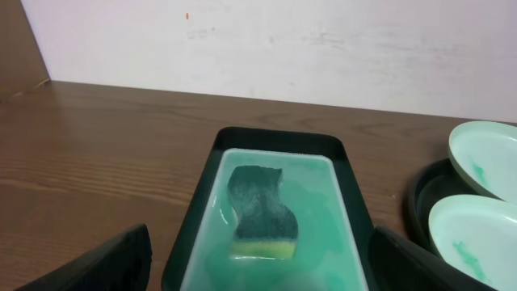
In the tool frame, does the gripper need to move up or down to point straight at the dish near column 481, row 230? Down.
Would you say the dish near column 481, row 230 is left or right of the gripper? Right.
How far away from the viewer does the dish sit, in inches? 12.1 inches.
